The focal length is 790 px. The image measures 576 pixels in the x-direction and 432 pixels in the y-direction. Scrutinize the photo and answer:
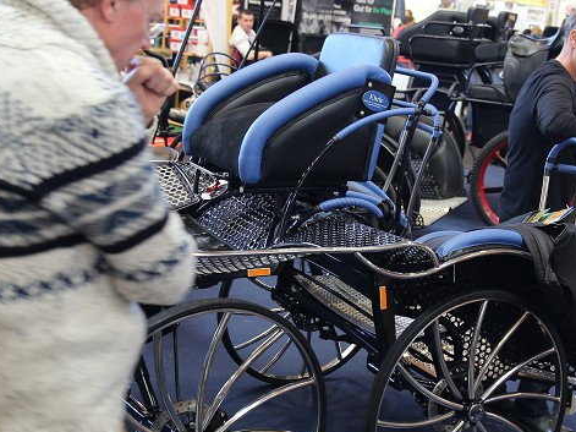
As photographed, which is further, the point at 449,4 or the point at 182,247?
the point at 449,4

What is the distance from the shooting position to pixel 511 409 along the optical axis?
9.79 feet

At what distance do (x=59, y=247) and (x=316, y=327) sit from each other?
1.58 metres

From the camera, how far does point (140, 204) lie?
48.9 inches

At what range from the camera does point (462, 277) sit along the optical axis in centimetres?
246

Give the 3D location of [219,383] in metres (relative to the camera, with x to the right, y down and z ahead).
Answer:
(-0.29, 0.72, 3.43)

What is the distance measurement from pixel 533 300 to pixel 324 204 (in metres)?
0.76

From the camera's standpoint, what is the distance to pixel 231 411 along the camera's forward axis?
309cm

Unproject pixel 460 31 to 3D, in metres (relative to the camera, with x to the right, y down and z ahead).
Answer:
(1.57, -1.67, 7.13)

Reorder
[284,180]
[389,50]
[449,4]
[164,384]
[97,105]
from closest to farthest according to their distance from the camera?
1. [97,105]
2. [164,384]
3. [284,180]
4. [389,50]
5. [449,4]

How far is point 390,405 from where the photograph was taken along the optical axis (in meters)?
3.32

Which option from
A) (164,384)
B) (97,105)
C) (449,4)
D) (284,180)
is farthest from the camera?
(449,4)

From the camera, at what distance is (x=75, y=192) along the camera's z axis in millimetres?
1200

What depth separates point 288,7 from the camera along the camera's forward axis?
10269mm

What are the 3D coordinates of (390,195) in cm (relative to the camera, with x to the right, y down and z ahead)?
(44, -9, 337)

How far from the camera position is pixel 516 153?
3440 millimetres

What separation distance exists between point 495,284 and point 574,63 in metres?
1.25

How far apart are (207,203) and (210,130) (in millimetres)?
251

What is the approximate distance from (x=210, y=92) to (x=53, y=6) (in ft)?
5.16

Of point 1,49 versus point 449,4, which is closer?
point 1,49

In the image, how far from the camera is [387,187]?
3.02 metres

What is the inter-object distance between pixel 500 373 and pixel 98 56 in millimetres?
1861

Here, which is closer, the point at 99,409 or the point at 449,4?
the point at 99,409
